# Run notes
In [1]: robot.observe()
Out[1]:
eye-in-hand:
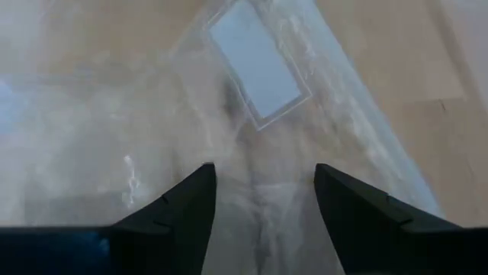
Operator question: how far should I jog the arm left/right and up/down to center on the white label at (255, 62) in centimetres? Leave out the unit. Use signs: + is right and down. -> -0.4, -4.6
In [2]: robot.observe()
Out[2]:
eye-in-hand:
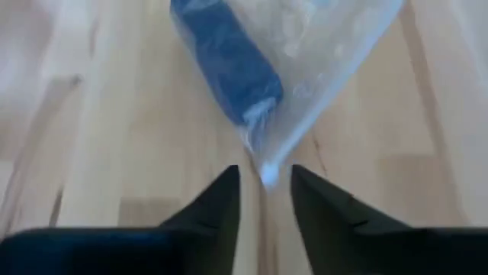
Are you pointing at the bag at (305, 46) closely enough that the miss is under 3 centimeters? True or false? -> False
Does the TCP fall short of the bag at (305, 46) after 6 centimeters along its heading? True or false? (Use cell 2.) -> True
